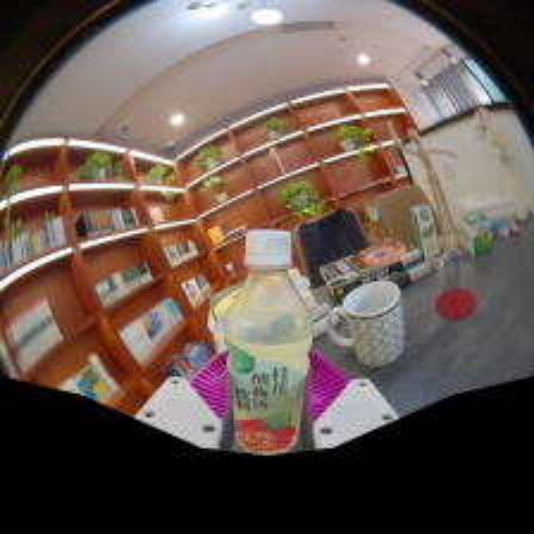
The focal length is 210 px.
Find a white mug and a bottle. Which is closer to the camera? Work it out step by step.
White mug: pixel (370, 320), depth ≈ 20.6 cm
Bottle: pixel (265, 342), depth ≈ 9.6 cm
Compare the depths: 9.6 < 20.6
Closer to the camera: bottle
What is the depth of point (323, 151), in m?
2.15
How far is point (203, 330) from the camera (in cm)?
185.8
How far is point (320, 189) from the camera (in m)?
2.28
